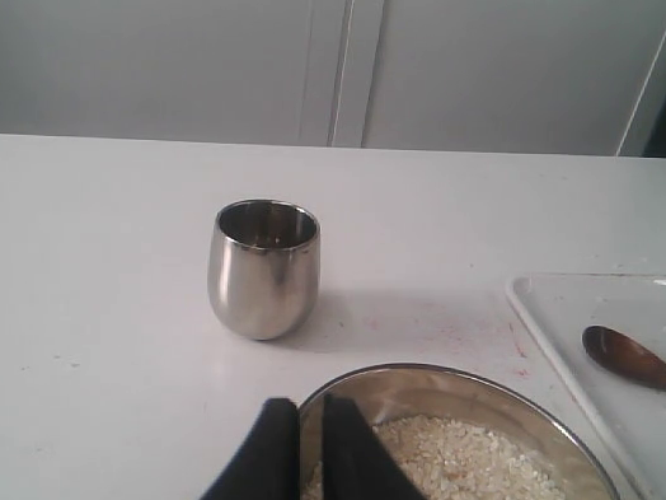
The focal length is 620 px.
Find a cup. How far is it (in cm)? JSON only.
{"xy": [262, 269], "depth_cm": 42.3}
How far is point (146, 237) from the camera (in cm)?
58.0
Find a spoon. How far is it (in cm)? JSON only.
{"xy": [641, 361], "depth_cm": 47.0}
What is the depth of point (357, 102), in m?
1.07
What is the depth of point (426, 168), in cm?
77.9
